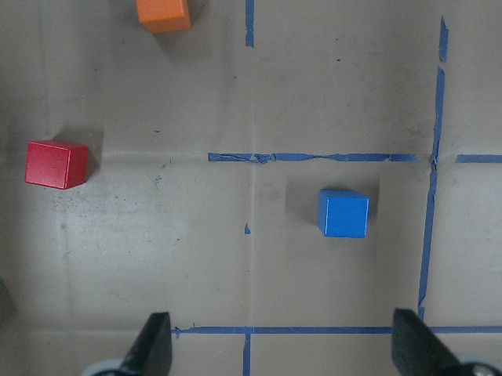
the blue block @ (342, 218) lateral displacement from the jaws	right 91 millimetres
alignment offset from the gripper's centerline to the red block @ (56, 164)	left 236 millimetres; up 55 millimetres
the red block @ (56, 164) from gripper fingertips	358 millimetres
